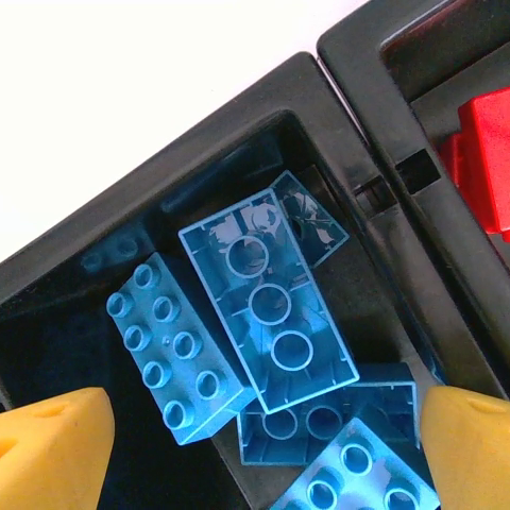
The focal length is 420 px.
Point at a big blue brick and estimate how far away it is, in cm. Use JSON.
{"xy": [290, 436], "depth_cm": 14.7}
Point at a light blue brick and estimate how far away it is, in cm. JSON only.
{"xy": [320, 236], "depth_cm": 14.2}
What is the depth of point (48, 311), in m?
0.137
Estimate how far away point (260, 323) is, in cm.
13.2
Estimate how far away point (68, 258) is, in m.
0.104
